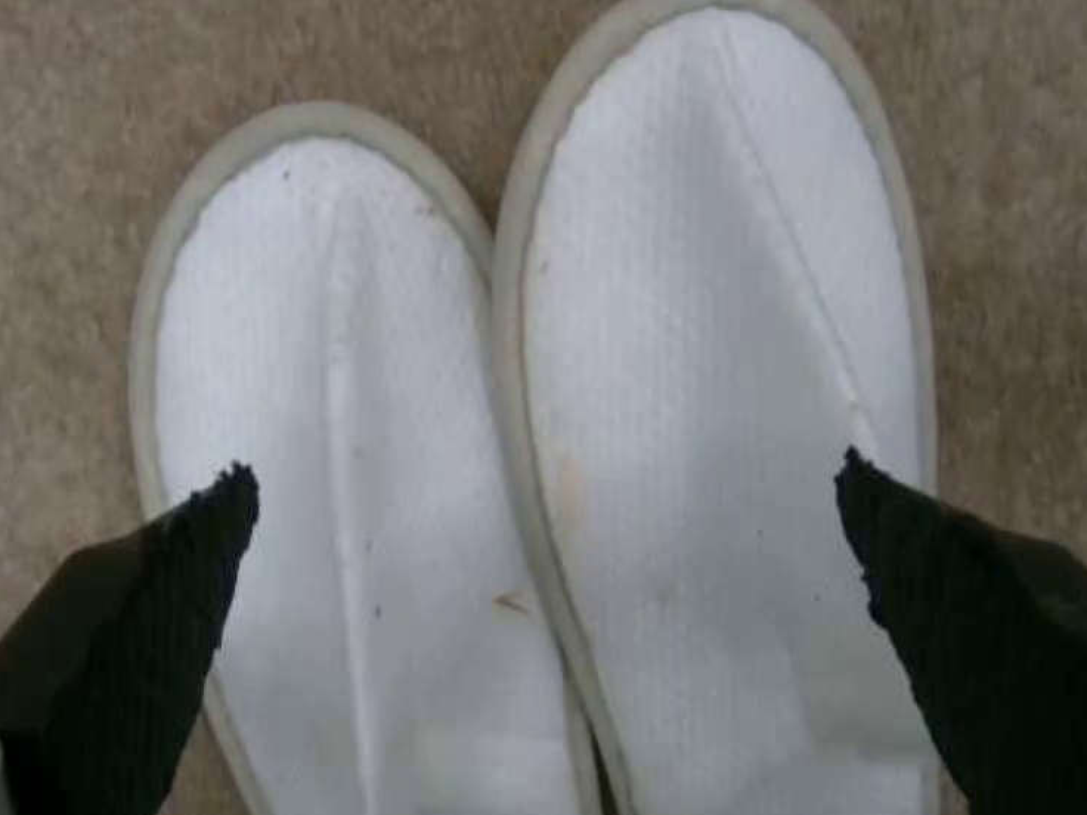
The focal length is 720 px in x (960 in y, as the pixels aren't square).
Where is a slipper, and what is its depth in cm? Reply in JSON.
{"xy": [711, 315], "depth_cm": 15.8}
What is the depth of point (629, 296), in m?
0.17
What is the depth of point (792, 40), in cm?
16.3
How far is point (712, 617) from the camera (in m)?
0.18
